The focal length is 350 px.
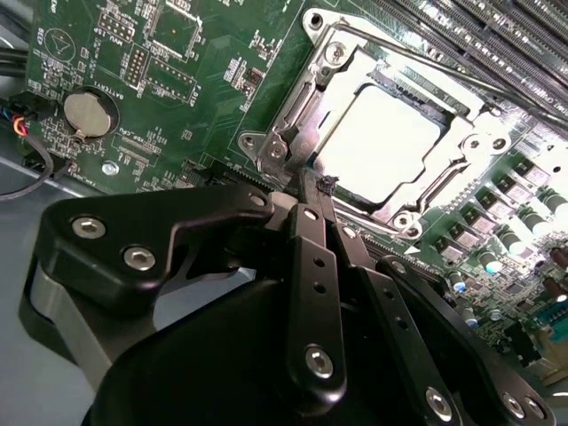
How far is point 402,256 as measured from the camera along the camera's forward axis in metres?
0.189

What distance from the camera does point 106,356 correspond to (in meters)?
0.061

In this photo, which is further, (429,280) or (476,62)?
(429,280)

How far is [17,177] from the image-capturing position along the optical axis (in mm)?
161

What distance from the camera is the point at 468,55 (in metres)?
0.131

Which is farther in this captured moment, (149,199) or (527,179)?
(527,179)

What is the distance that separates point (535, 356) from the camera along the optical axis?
0.633ft

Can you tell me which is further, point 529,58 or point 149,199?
point 529,58

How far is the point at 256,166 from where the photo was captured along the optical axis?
0.523 ft

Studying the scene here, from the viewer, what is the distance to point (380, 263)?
12.0cm

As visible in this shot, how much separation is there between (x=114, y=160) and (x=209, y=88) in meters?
0.061

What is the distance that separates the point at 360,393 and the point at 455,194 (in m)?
0.125

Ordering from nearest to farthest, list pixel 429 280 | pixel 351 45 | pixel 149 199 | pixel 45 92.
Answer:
pixel 149 199
pixel 351 45
pixel 45 92
pixel 429 280

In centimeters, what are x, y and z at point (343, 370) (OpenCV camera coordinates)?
(1.1, 2.9, 6.4)

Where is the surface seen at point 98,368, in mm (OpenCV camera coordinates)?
(-33, 28, 62)

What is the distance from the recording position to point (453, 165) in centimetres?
15.3

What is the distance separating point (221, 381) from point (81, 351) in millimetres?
29

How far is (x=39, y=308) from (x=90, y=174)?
0.376ft

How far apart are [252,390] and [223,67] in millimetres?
122

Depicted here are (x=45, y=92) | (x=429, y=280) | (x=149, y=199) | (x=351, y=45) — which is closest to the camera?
(x=149, y=199)

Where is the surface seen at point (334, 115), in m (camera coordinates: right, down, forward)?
(0.021, -0.039, 0.142)

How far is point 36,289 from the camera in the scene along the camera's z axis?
7.2 centimetres

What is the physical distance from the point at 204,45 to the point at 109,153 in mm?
70
